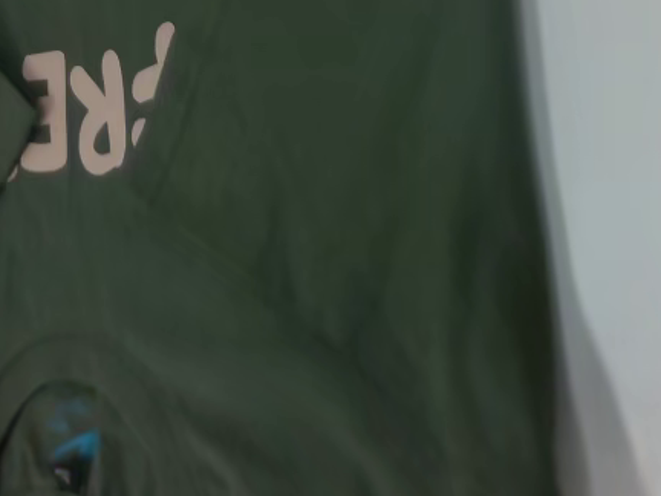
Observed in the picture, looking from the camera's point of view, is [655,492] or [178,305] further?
[178,305]

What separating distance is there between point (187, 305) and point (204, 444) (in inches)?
2.10

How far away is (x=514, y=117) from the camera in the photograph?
0.273 meters

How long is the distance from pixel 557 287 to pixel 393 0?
0.107 meters

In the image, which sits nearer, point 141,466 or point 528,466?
point 528,466

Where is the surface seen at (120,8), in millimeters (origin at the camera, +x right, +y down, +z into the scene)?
(-88, -101, 390)

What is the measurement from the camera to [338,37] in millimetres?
314

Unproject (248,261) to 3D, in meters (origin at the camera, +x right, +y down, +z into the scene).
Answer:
(-0.030, 0.005, 0.343)

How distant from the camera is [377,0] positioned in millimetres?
303

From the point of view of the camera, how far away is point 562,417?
10.50 inches

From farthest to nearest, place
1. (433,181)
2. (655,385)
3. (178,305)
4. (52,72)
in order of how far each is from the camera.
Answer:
(52,72)
(178,305)
(433,181)
(655,385)

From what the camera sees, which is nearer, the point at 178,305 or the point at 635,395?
the point at 635,395

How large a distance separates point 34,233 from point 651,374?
0.289 metres

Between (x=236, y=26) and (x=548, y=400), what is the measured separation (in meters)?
0.178

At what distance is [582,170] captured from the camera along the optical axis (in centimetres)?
26.1

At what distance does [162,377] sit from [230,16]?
0.472 ft

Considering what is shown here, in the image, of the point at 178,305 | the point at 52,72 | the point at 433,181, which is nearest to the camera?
the point at 433,181

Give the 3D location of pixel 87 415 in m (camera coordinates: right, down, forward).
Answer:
(-0.103, 0.071, 0.405)

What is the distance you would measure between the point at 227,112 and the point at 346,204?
0.068m

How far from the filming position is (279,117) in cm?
33.3

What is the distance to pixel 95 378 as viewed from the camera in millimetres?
401

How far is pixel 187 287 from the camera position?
0.365m

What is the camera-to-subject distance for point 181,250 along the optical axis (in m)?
0.367
